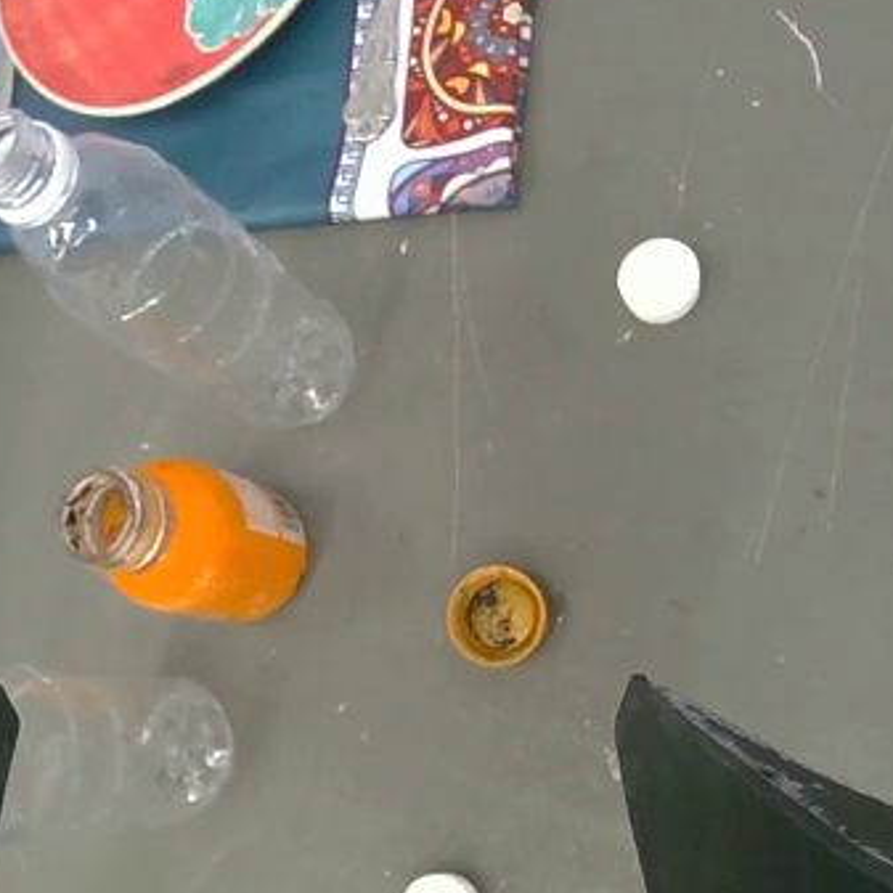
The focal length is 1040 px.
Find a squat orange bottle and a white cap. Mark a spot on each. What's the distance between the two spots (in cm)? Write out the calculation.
Squat orange bottle: pixel (189, 539), depth ≈ 40.2 cm
White cap: pixel (661, 276), depth ≈ 41.2 cm
Gap in the image plane ≈ 21.4 cm
Depth gap = 41.2 − 40.2 = 1.0 cm
Straight-line distance = √(gap in the image plane² + depth gap²) = √(21.4² + 1.0²) = 21.4 cm
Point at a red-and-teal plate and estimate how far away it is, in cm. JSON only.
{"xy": [123, 11], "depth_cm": 55.2}
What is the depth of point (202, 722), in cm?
46.7
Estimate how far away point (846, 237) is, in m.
0.396
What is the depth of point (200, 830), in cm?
48.1
